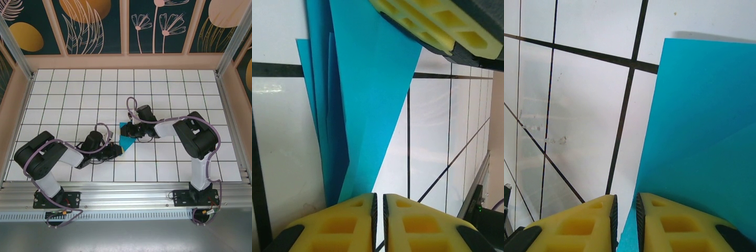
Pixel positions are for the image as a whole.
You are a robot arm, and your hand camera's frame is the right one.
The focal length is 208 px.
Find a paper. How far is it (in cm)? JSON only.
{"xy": [718, 131], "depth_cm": 6.4}
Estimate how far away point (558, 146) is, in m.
0.175
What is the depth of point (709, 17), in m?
0.071
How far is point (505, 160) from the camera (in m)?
0.352
